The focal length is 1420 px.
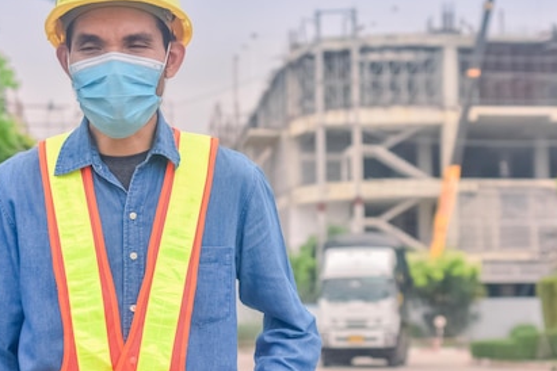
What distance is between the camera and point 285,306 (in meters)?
3.02

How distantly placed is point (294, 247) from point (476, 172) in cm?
1004

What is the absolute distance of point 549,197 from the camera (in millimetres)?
65664

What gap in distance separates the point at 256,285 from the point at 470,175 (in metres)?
68.0

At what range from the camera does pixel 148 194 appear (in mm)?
2921

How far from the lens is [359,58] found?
2526 inches

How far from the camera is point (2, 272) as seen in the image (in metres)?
2.86

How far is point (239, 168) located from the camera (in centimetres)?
306

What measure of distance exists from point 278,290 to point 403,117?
200 feet

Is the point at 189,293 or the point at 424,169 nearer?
the point at 189,293

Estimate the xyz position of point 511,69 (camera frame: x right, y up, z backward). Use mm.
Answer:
(10745, 5343, -65265)

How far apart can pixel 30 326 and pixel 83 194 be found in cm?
29

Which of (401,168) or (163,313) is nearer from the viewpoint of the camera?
(163,313)

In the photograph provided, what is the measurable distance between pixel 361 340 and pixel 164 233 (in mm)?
36377

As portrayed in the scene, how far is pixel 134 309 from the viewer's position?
9.25ft

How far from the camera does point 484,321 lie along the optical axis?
63.0 meters

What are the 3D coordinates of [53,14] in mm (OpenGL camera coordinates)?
(-478, 364, -3034)

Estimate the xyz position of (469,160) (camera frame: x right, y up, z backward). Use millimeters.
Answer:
(9464, 1242, -70189)

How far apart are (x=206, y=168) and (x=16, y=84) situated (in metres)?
18.9

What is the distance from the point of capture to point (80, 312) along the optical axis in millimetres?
2806

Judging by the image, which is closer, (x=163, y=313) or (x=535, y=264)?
(x=163, y=313)
